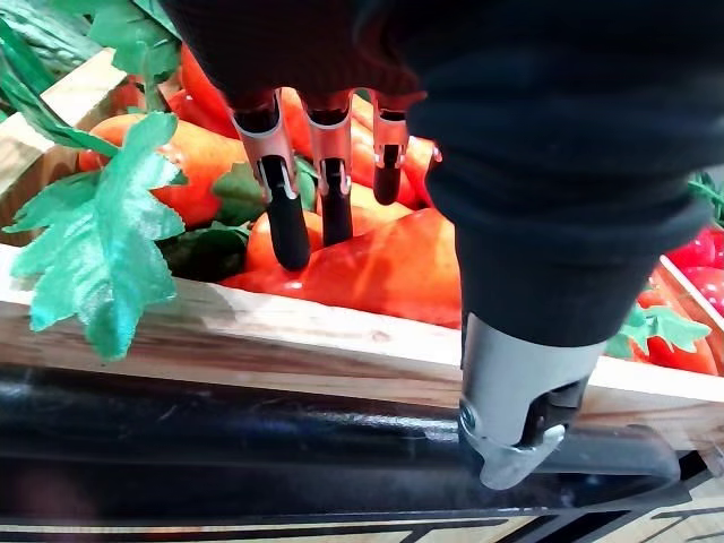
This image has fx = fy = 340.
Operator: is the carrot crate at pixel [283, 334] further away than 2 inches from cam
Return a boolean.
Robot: True
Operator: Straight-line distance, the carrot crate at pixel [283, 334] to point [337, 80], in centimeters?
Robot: Around 7.6 centimeters.
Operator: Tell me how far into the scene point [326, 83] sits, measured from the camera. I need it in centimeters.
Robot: Roughly 7.9 centimeters from the viewpoint.
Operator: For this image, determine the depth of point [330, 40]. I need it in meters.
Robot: Somewhere near 0.065 meters.
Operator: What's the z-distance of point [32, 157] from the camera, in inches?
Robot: 4.6 inches from the camera.
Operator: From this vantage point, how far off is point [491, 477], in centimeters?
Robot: Roughly 9.9 centimeters from the viewpoint.
